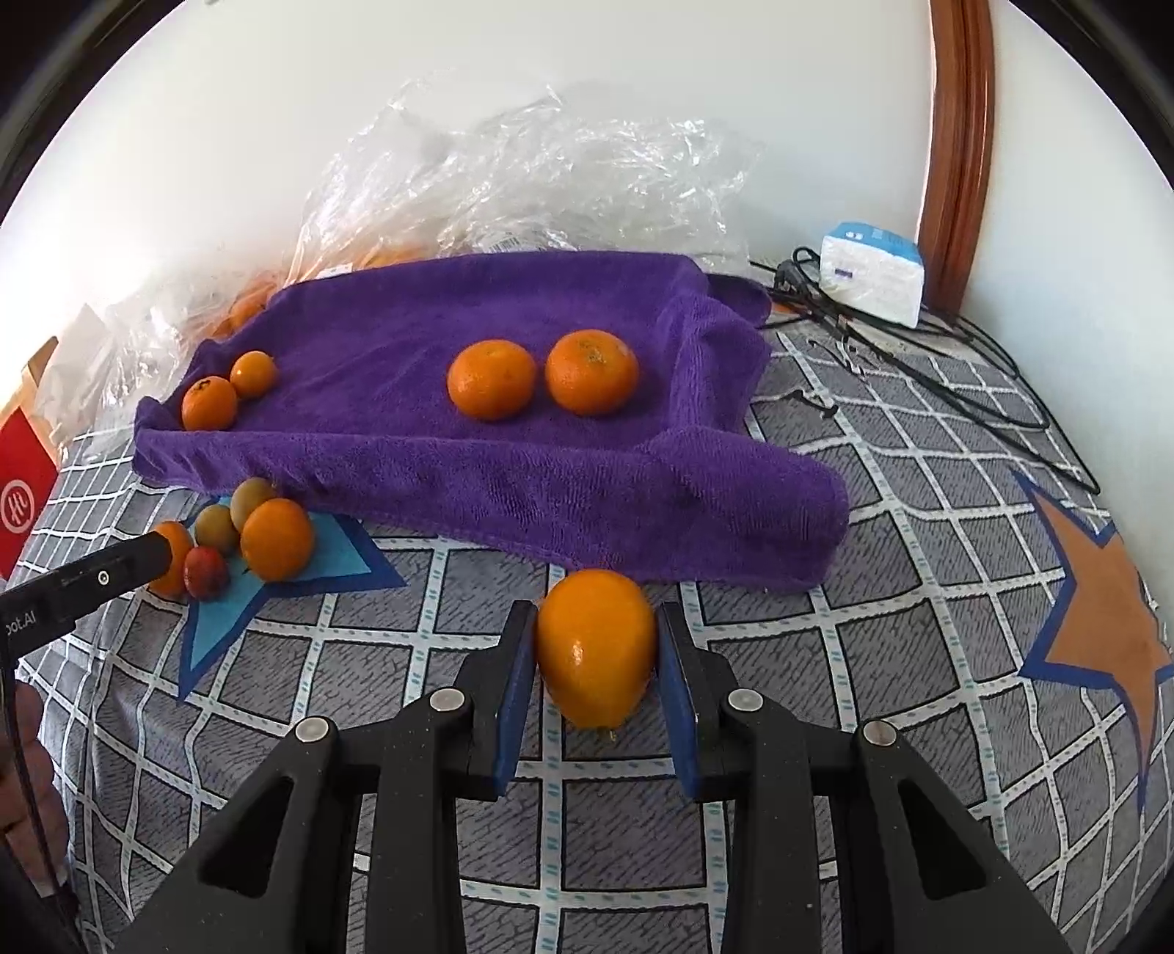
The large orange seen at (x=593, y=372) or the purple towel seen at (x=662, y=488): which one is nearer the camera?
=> purple towel
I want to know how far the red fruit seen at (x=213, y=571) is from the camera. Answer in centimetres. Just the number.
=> 13.7
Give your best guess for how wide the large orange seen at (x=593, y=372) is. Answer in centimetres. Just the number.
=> 4.0
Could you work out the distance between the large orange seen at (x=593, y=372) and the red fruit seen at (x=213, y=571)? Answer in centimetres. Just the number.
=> 18.3
